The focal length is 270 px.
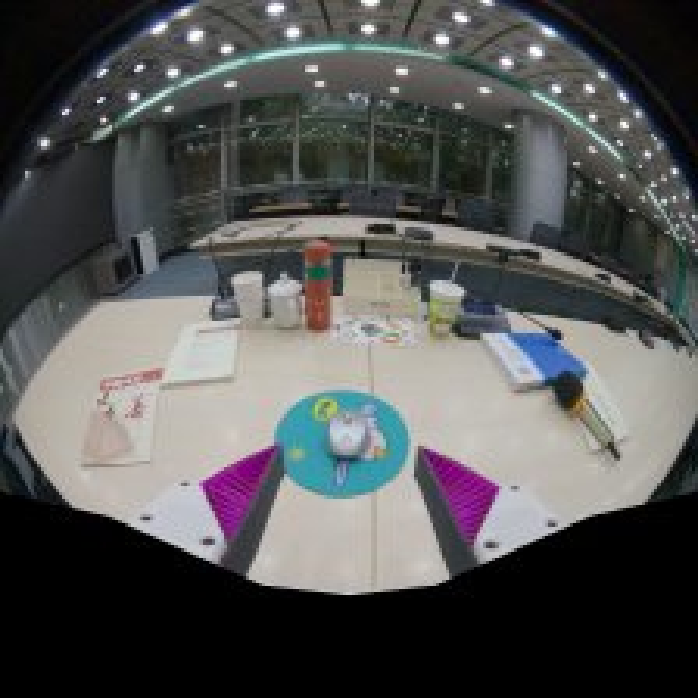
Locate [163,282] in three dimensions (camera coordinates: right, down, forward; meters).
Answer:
(-2.604, -0.927, 3.081)

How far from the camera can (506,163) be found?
3850 mm

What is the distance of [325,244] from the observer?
0.591 m

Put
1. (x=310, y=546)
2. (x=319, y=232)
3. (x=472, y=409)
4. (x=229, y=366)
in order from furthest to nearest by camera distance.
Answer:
(x=319, y=232) → (x=229, y=366) → (x=472, y=409) → (x=310, y=546)

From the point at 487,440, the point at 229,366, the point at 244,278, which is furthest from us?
the point at 244,278

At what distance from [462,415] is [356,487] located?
24.5 centimetres

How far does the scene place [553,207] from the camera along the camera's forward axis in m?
2.647

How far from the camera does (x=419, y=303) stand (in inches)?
30.04

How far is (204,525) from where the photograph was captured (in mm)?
69

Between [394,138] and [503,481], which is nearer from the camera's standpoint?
[503,481]

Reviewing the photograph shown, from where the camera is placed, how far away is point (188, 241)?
15.148 feet

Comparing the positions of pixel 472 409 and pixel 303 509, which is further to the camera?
pixel 472 409

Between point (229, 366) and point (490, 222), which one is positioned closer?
point (229, 366)

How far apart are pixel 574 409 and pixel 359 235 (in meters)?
1.576

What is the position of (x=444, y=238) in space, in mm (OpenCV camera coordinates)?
(678, -788, 1765)

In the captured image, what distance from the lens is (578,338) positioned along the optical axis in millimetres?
739

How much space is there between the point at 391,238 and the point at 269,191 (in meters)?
3.871

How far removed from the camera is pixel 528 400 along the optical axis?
0.499 meters

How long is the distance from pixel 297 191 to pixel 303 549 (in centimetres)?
451.7

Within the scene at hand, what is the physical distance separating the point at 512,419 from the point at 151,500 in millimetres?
670

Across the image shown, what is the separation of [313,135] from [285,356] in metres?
5.049

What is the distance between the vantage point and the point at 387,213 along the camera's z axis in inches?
115.97

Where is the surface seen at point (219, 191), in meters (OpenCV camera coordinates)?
(-2.466, -2.973, 4.109)
